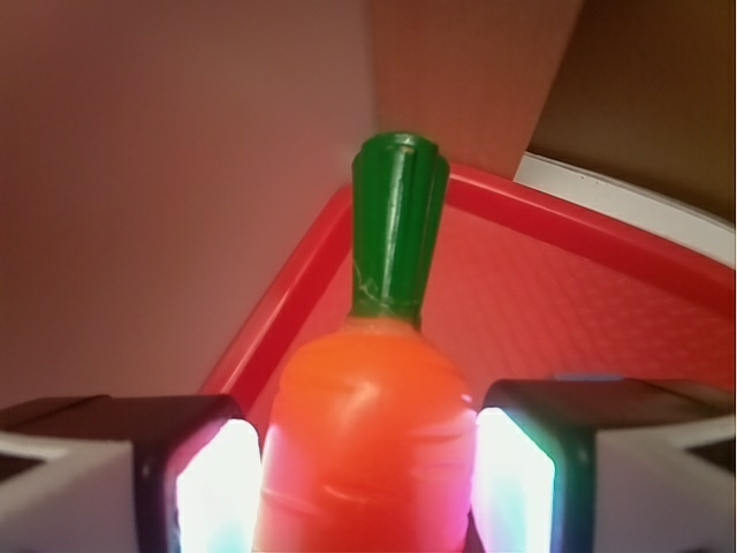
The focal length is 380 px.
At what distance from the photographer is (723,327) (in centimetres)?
17.1

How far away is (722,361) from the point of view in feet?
0.540

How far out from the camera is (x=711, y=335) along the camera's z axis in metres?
0.170
